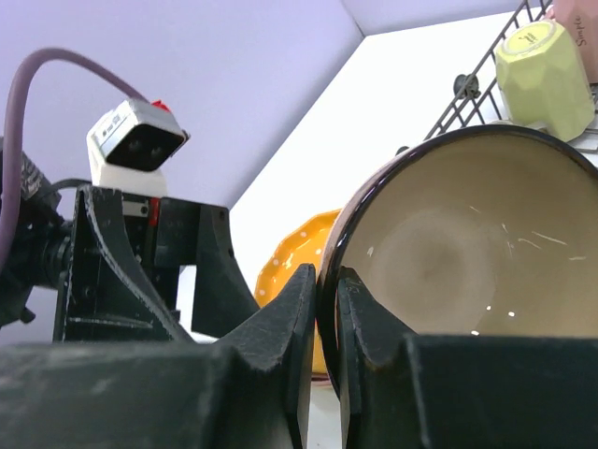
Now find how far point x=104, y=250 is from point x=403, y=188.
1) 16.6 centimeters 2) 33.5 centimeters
1)
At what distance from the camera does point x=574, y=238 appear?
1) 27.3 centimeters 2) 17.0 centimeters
2)
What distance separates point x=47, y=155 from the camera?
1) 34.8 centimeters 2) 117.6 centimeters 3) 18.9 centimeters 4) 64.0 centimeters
4)
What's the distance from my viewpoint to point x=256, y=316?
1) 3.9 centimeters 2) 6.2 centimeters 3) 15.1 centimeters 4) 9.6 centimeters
4)
